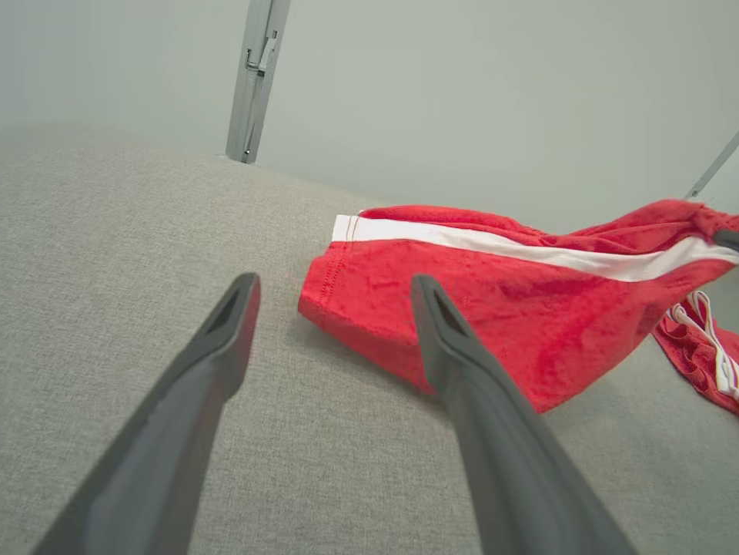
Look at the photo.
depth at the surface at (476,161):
79.5 cm
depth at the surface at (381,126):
74.1 cm
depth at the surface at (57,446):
16.0 cm
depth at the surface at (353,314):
23.3 cm
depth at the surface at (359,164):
78.5 cm
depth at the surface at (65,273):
21.9 cm
